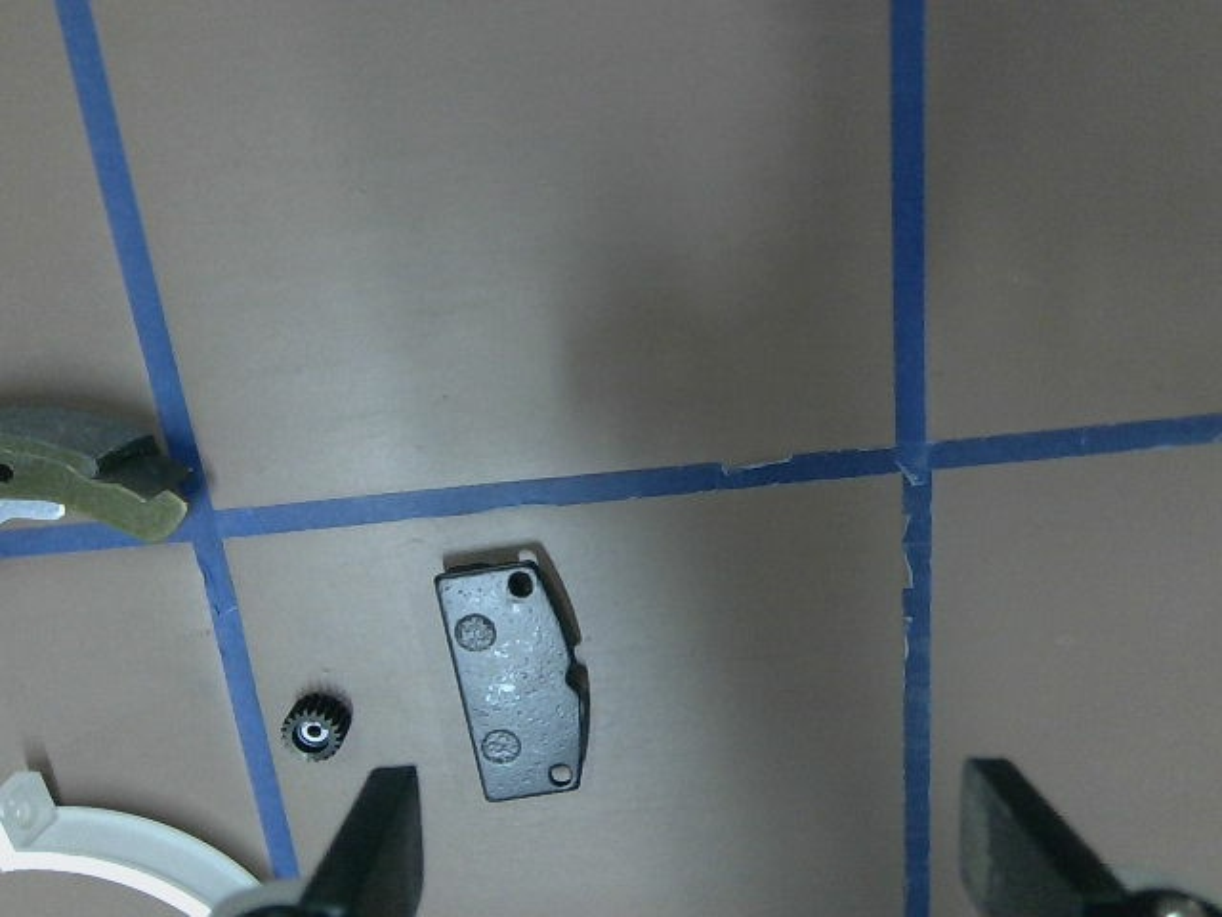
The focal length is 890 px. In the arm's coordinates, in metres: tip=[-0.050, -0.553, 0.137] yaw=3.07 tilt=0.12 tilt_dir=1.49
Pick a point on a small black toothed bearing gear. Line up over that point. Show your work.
Small black toothed bearing gear: at (319, 717)
Where the gripper would land: (655, 530)
Gap right in the image ~ -0.118 m
Gap up in the image ~ -0.064 m
Image right, in the arm's axes = (cos(yaw), sin(yaw)) = (cos(3.07), sin(3.07)) = (-0.997, 0.072)
Image up, in the arm's axes = (-sin(yaw), cos(yaw)) = (-0.072, -0.997)
Move = gap right * image right + gap up * image up = -0.118 * (-0.997, 0.072) + (-0.064) * (-0.072, -0.997) = (0.122, 0.055) m
New position = tip + move = (-0.050, -0.553) + (0.122, 0.055) = (0.072, -0.498) m
Length of the move = sqrt(0.122**2 + 0.055**2) = 0.134 m
Lined up before the move (within 0.02 m)? 0.134 >= 0.02, so no
